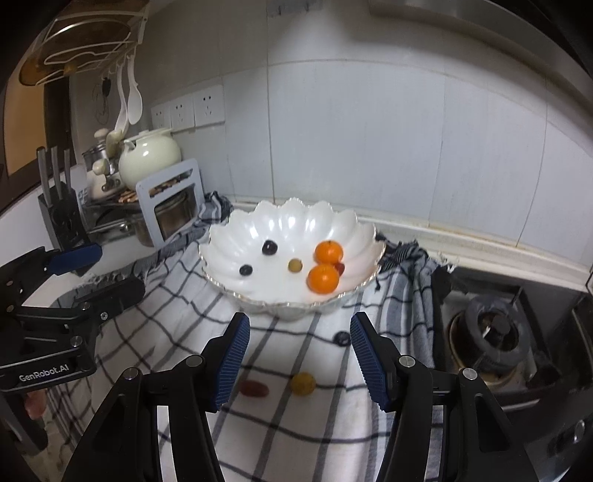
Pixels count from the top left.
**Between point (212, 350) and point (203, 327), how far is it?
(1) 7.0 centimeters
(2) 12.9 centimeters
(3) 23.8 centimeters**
(3) 23.8 centimeters

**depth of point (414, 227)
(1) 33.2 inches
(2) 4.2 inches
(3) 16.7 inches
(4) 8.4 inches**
(3) 16.7 inches

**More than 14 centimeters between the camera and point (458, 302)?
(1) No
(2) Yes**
(2) Yes

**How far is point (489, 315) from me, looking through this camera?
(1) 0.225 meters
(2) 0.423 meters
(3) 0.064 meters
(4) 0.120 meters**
(1) 0.225 meters

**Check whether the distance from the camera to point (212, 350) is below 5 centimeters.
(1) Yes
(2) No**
(2) No

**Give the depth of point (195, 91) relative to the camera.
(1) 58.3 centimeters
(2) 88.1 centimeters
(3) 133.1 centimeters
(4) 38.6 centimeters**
(4) 38.6 centimeters

